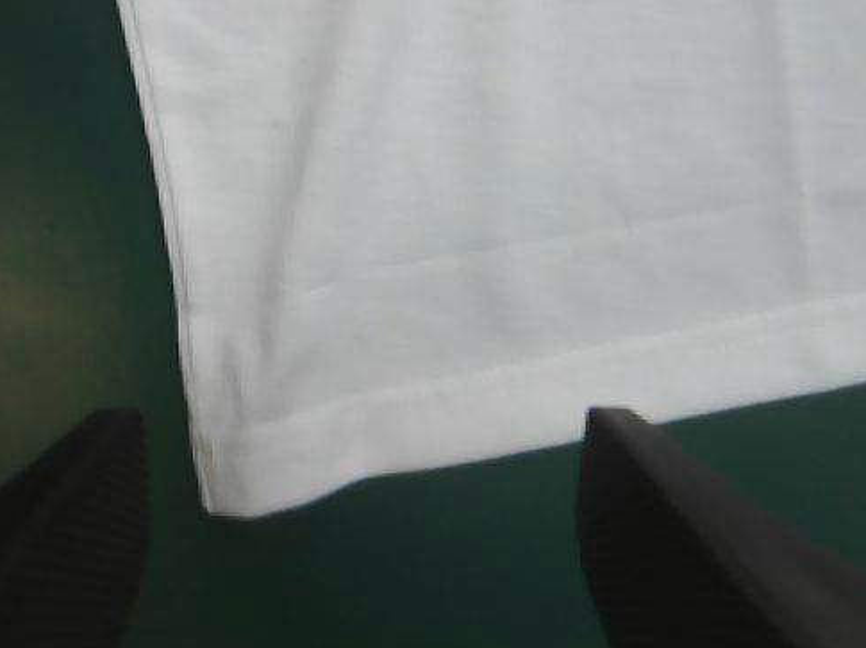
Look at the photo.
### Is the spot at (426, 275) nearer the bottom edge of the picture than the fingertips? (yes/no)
No.

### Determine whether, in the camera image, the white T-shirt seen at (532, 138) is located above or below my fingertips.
Above.

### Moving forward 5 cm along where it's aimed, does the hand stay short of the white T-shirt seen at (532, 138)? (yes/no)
Yes.

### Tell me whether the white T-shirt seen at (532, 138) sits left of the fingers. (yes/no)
No.

